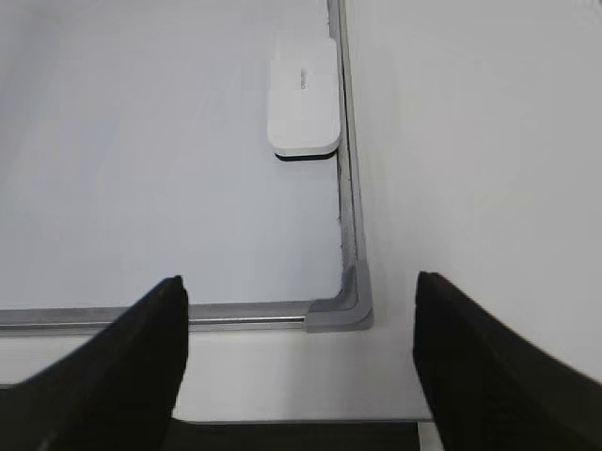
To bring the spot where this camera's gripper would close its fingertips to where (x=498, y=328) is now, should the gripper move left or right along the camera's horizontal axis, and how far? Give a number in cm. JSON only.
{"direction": "right", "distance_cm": 3.9}

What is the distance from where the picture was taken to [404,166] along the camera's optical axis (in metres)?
0.398

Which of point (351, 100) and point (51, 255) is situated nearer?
point (51, 255)

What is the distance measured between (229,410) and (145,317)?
236mm

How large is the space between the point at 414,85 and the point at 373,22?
10.4 cm

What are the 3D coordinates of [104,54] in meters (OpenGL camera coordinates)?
(-0.214, 0.166, -0.501)

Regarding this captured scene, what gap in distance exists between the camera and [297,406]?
0.302 meters

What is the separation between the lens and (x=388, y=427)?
0.965 ft

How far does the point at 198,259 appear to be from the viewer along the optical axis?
0.360m

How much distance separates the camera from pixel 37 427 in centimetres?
6.1

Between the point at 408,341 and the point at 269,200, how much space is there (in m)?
0.155

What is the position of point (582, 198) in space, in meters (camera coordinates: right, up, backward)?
(0.222, 0.008, -0.369)

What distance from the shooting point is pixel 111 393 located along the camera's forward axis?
0.250ft

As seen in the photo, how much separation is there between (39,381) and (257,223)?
0.982 feet

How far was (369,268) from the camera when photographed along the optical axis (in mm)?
349

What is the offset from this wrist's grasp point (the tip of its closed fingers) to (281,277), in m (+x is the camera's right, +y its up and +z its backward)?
(-0.015, -0.026, -0.224)

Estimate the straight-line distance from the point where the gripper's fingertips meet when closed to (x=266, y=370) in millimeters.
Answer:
213

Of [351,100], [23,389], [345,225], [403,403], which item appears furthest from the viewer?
[351,100]

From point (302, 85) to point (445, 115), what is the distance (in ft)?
0.450

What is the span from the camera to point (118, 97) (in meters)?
0.465

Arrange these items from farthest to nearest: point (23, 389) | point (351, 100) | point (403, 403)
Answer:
1. point (351, 100)
2. point (403, 403)
3. point (23, 389)

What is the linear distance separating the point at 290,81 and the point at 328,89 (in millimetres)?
41

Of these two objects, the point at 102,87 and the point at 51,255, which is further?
the point at 102,87

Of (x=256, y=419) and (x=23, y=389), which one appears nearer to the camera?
(x=23, y=389)

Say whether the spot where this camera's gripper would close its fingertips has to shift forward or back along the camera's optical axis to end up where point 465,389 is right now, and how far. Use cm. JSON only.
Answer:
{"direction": "back", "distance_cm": 3.3}

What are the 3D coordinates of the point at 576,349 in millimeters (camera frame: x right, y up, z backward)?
(181, -94, -309)

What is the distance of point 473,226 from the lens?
1.190 feet
